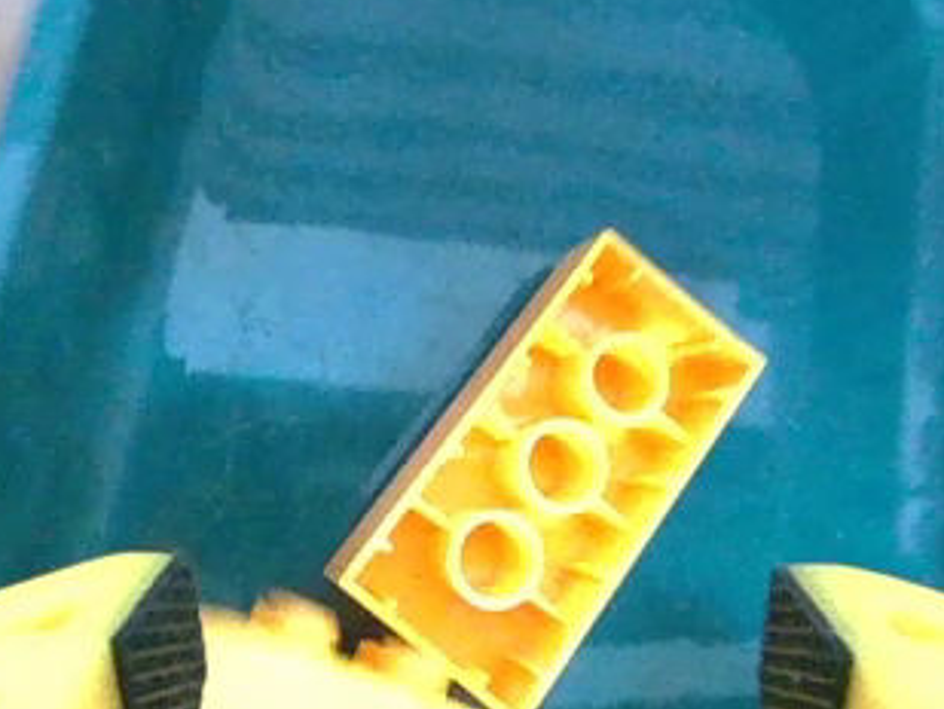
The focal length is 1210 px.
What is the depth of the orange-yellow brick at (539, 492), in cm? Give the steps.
Real size ≈ 6.5 cm
Edges: (420, 652), (687, 295)
Size in pixels = √((687 - 420)² + (652 - 295)²) = 446 px
Depth = focal length × real size / size in pixels = 1210 × 6.5 / 446 = 17.6 cm
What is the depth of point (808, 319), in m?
0.213
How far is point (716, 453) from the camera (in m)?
0.203
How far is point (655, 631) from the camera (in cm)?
19.3
